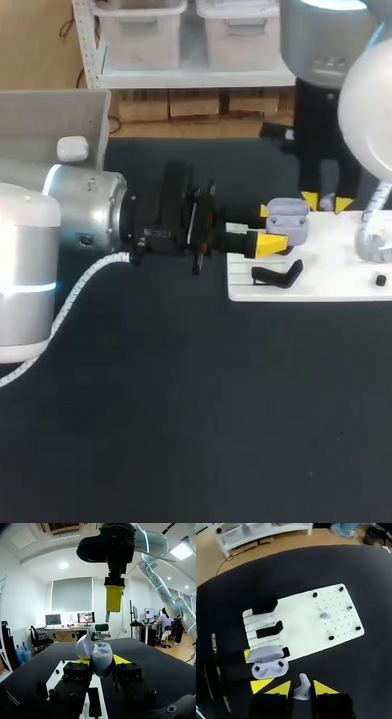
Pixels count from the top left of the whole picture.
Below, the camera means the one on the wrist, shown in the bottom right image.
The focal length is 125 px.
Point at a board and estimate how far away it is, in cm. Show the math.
Location: (319, 633)
Endpoints: (292, 595), (311, 654)
Size in the image = sqrt((311 - 292)**2 + (654 - 595)**2) = 62 px
Real size ~ 15.9 cm
Distance = focal length * real size / size in the image = 125 * 15.9 / 62 = 32.1 cm
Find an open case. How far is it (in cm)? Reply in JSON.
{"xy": [268, 665], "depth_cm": 15.5}
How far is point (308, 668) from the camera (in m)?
0.30
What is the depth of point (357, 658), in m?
0.31
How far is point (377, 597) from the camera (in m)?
0.34
